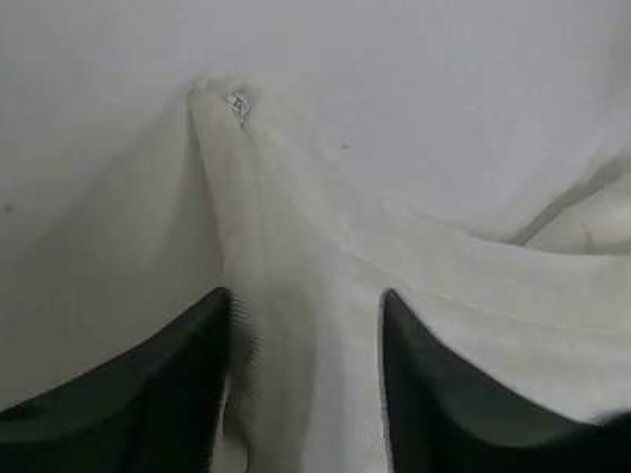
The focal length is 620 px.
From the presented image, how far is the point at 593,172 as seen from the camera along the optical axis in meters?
0.330

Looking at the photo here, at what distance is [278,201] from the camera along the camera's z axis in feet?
0.568

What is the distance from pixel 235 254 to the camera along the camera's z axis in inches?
6.60

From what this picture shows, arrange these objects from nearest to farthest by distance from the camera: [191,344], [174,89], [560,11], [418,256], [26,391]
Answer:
[191,344]
[26,391]
[174,89]
[418,256]
[560,11]

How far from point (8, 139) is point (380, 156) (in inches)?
4.88

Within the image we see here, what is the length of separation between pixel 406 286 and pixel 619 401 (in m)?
0.110

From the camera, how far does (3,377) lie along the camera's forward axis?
0.468ft

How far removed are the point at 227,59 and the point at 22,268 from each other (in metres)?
0.084

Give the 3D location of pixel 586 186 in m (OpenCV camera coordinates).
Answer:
(0.143, -0.026, 0.323)

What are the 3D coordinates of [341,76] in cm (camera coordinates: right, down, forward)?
(0.9, -5.6, 21.4)

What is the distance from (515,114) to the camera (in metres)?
0.283

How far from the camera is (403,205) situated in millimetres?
228

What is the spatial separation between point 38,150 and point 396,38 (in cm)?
14.0

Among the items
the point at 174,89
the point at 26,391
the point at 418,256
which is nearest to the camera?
the point at 26,391

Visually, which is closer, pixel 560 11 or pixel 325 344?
pixel 325 344

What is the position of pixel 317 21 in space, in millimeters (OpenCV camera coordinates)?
(1, -73, 209)

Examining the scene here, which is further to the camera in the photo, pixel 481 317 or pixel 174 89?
pixel 481 317

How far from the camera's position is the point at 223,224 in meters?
0.170

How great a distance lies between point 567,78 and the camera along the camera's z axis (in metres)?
0.318

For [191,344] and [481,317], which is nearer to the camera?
[191,344]

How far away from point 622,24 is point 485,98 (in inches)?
6.43

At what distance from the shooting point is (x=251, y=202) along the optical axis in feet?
0.553

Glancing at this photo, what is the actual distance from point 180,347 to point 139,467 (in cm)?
4.1
